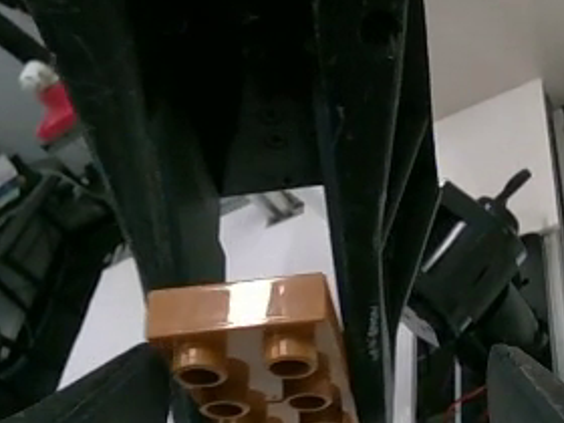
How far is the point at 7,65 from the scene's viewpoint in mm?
2711

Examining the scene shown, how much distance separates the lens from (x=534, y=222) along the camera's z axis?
2.035 feet

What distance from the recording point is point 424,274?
46.2 cm

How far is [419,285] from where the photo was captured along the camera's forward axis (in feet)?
1.51

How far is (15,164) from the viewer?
9.140ft

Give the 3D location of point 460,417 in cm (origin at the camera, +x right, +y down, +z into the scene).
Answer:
(12.5, 14.5, 53.8)

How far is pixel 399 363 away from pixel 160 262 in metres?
0.48

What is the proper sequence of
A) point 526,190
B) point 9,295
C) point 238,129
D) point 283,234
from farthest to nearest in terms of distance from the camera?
point 9,295, point 283,234, point 526,190, point 238,129

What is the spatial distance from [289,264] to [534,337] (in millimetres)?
323

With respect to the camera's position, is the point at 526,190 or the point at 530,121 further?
the point at 530,121

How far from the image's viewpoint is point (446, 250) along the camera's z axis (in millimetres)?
465

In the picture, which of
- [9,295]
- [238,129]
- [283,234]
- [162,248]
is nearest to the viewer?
[162,248]

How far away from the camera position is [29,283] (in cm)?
299.0

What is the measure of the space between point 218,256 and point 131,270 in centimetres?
83.7

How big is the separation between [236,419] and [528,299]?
0.45 metres

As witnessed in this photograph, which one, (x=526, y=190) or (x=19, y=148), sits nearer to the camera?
(x=526, y=190)

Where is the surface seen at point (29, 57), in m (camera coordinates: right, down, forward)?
(-0.440, -0.268, 1.450)

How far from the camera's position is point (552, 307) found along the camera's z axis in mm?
556

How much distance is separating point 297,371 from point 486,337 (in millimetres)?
397

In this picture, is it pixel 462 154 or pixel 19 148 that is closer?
pixel 462 154

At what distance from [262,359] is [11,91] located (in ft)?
9.26

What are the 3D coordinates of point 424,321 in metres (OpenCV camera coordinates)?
(0.086, 0.067, 0.472)

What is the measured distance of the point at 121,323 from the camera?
935mm
